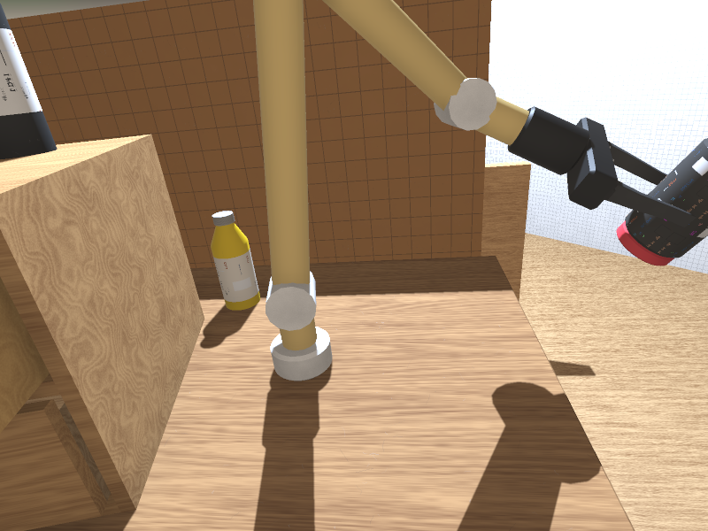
d(the spot at (397, 428), the bottle @ (234, 263))	34cm
d(the jar @ (680, 194), the spot at (62, 206))	58cm
d(the spot at (237, 279), the spot at (257, 260))	39cm
